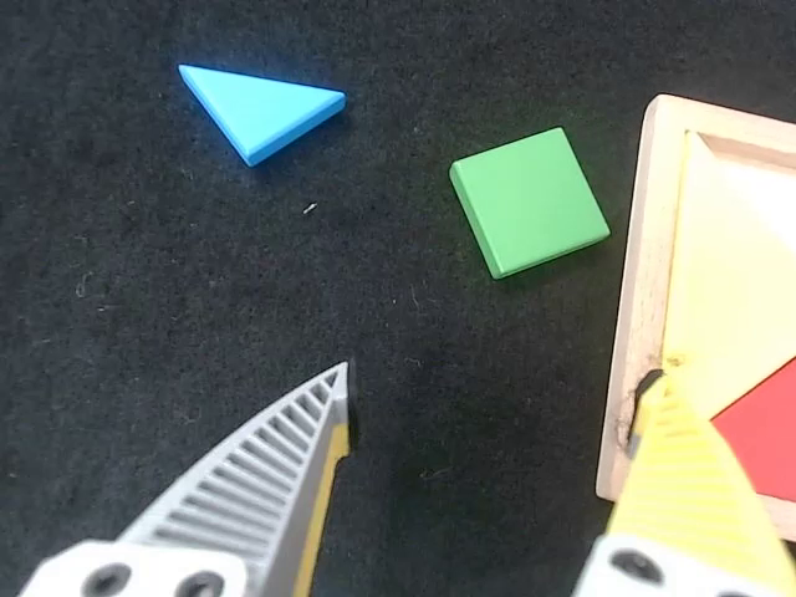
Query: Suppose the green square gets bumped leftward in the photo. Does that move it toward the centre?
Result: yes
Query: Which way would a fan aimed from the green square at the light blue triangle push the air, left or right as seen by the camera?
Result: left
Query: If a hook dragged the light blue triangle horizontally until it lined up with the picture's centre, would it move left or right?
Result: right
